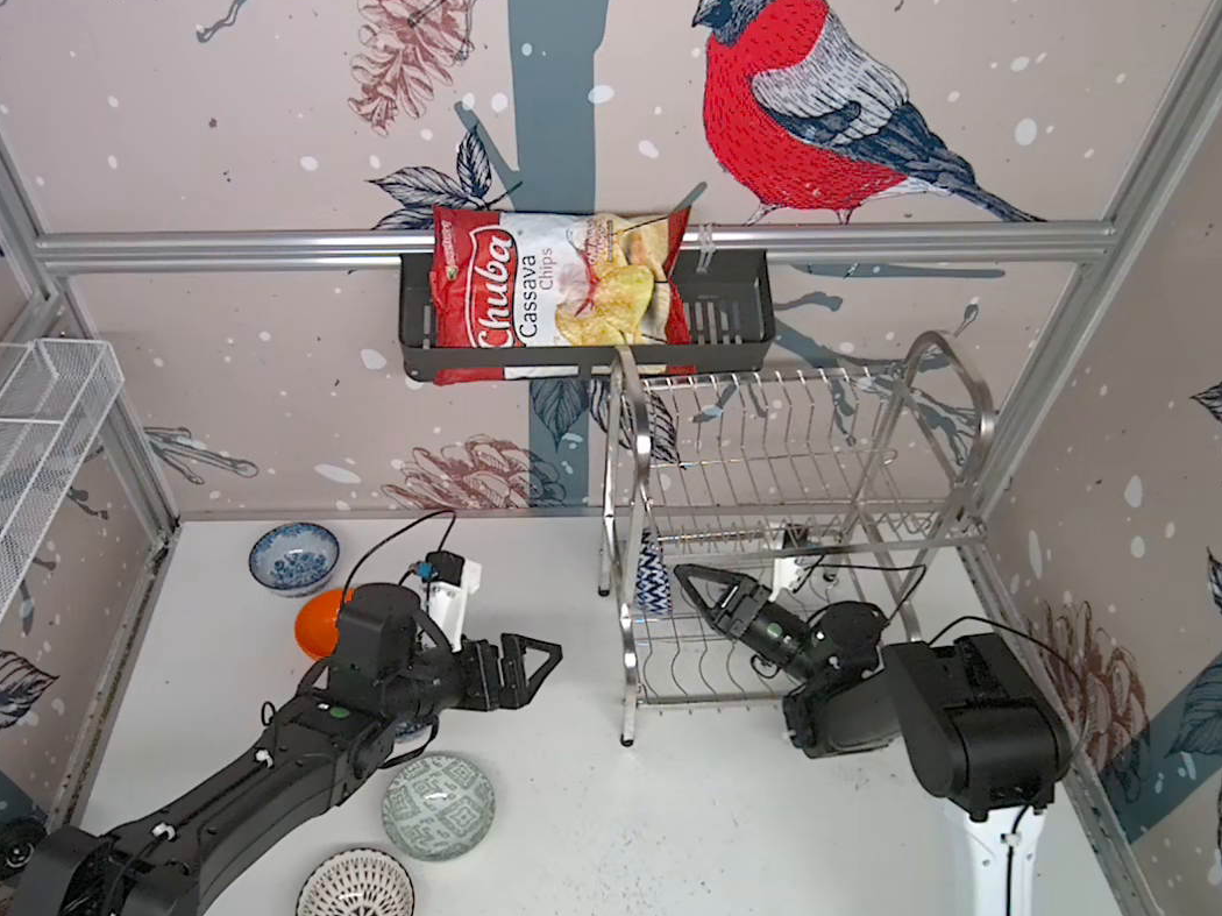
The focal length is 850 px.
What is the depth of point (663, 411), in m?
1.185
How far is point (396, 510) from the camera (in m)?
1.290
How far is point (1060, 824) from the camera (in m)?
0.938
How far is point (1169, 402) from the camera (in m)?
0.889
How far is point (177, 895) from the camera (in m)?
0.440
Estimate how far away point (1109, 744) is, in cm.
99.6
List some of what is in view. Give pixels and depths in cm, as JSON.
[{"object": "brown white patterned bowl", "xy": [354, 906], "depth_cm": 86.0}, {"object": "blue floral white bowl", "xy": [295, 558], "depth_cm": 117.7}, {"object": "black wire shelf basket", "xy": [720, 348], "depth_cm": 96.4}]
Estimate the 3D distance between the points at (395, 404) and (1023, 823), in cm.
88.5
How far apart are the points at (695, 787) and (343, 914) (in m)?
0.405
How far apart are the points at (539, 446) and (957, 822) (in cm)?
76.9
